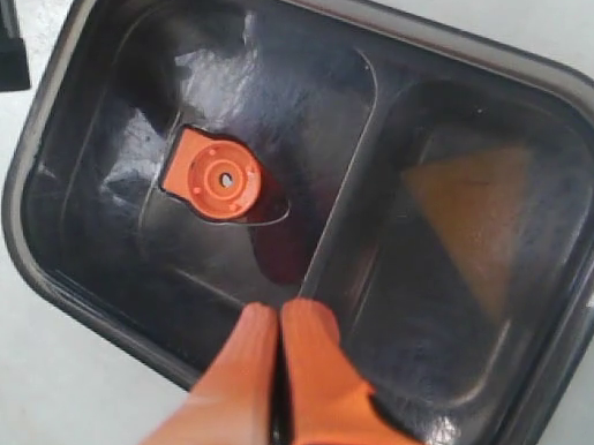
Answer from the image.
**Please report the distance between the lens and the sausage located at (284,254). Reply in plain English.**
The depth of the sausage located at (284,254) is 277 millimeters.

**Need depth of the surface at (489,91) from the camera. Reply in plain English.**
The distance from the camera to the surface at (489,91) is 201 millimeters.

**Need depth of the cheese located at (482,212) from the camera. Reply in plain English.**
From where the picture was taken, the cheese located at (482,212) is about 245 millimeters away.

**Between the surface at (563,363) and the lid located at (298,149), what's closest to the camera? Reply in plain English.**
Measured from the camera, the closer of the surface at (563,363) and the lid located at (298,149) is the surface at (563,363).

